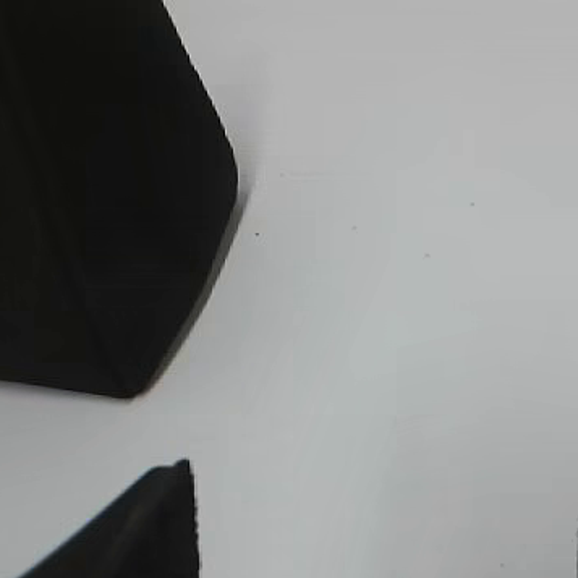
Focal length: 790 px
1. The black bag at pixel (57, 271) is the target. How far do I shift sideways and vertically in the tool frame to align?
5.2 in left, 1.1 in down
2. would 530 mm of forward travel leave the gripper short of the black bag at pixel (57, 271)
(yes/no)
no
